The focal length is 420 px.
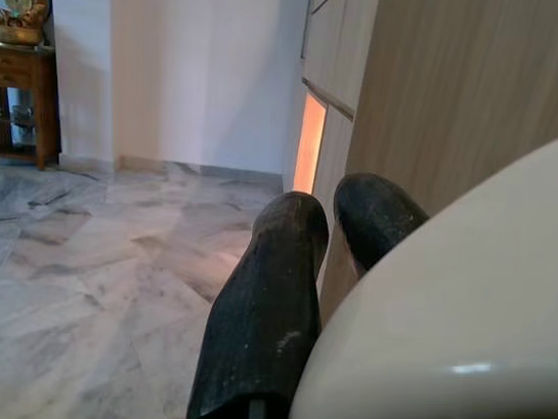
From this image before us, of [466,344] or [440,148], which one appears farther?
[440,148]

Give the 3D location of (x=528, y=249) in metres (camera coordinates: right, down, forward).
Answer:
(0.037, 0.006, 0.059)

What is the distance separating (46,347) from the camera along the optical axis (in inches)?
48.91

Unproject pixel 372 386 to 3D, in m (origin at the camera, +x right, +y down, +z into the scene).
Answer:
(0.014, 0.027, 0.063)

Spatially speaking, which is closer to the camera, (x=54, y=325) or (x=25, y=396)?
(x=25, y=396)

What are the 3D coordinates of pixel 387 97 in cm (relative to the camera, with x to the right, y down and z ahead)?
(20.7, -21.2, 78.5)

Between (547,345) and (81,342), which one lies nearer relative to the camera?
(547,345)

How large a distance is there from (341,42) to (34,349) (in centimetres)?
123.6

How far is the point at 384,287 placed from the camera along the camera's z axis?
0.07 metres

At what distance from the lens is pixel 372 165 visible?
830 mm

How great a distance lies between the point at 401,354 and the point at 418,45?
80.0 centimetres

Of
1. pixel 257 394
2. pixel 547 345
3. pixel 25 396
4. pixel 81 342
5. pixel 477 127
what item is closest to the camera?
pixel 547 345

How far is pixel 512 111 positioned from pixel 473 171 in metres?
0.13

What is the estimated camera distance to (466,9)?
73.3 cm

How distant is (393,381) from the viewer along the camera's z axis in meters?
0.06

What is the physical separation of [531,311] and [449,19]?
0.82 m

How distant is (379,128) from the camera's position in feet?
2.64

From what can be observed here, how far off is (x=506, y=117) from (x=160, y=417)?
3.480ft

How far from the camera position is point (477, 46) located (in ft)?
2.46

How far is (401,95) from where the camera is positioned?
2.565 feet

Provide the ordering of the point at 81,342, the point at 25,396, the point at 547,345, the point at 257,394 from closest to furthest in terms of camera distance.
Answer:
the point at 547,345 → the point at 257,394 → the point at 25,396 → the point at 81,342

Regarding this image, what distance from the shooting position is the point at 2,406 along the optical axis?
3.416ft
